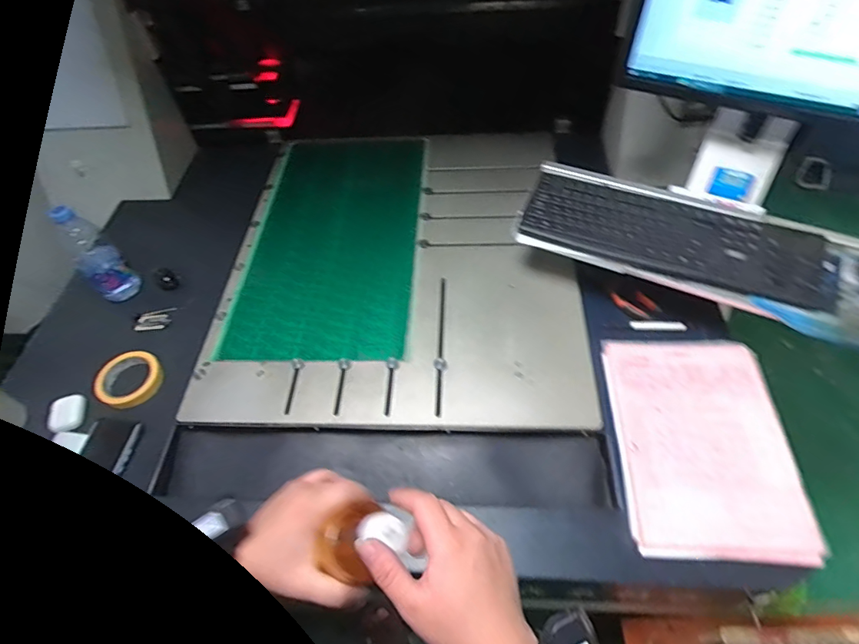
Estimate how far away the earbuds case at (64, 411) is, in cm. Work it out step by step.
Endpoints: (48, 414), (85, 414)
True size ~ 6.0 cm
Size in the image = 85 - 48 = 37 px
Focal length ~ 490 px
Depth = focal length * true size / size in the image = 490 * 6.0 / 37 = 79.5 cm
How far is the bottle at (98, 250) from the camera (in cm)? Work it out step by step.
Endpoints: (50, 210), (133, 298)
True size ~ 21.9 cm
Size in the image = sqrt((133 - 50)**2 + (298 - 210)**2) = 121 px
Depth = focal length * true size / size in the image = 490 * 21.9 / 121 = 88.7 cm
